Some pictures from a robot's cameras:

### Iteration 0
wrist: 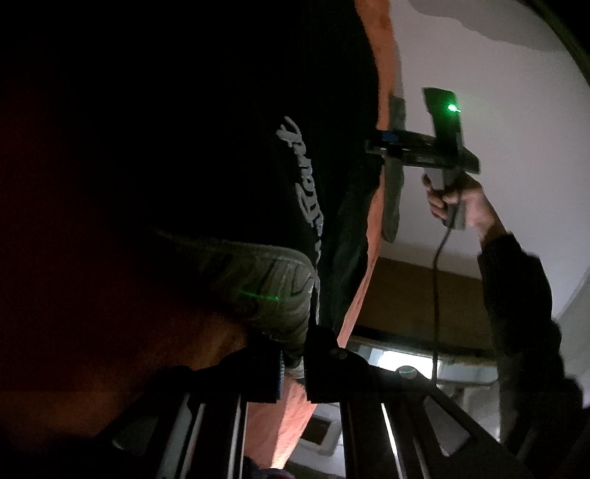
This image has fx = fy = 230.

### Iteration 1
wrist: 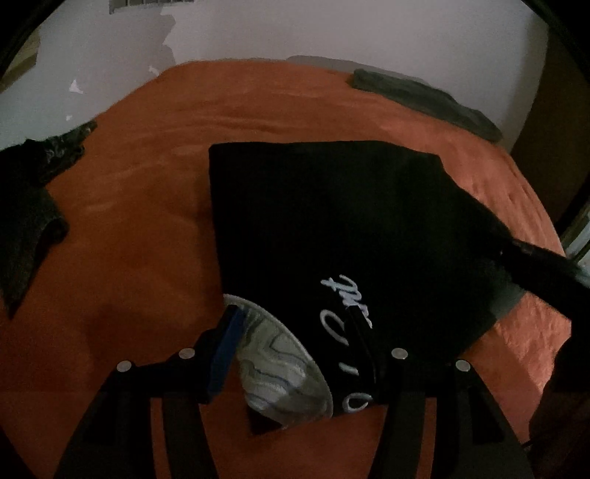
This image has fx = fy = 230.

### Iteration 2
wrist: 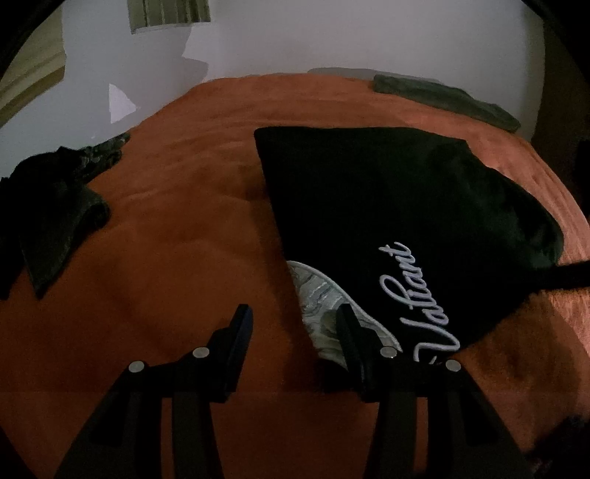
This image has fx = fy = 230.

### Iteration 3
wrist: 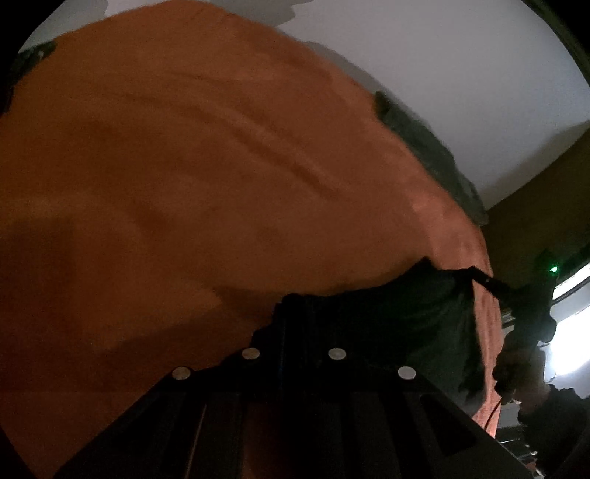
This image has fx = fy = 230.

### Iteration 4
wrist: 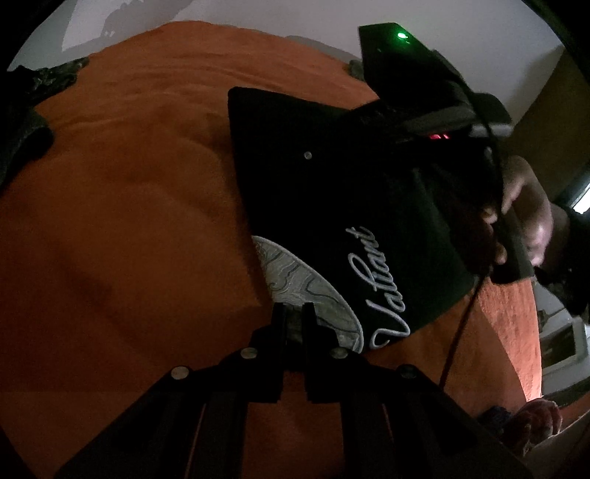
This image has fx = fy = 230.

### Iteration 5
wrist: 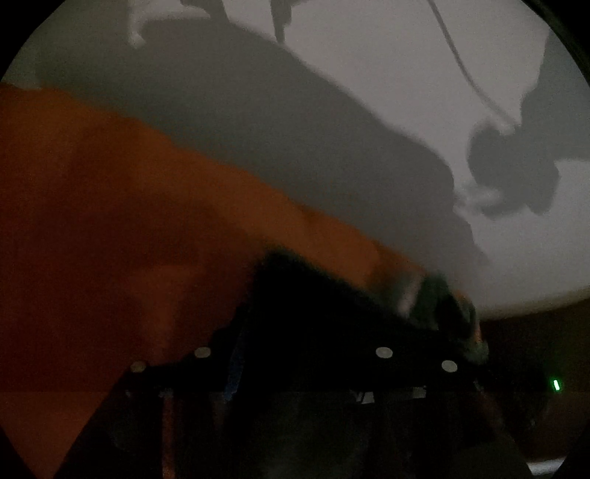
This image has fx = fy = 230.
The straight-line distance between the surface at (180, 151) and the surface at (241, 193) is 0.085 m.
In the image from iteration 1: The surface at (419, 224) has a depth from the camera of 0.224 m.
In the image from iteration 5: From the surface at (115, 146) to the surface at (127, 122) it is 0.039 m.
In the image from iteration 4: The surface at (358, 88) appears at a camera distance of 0.500 m.
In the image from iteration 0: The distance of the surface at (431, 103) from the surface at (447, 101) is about 0.021 m.
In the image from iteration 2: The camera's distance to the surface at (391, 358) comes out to 0.073 m.
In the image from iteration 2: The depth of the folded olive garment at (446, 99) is 0.502 m.
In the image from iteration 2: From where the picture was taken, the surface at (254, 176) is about 0.268 m away.
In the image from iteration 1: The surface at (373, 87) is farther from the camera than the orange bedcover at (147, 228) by 0.327 m.
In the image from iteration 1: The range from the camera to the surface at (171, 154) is 0.305 m.
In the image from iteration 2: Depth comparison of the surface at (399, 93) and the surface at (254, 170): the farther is the surface at (399, 93).
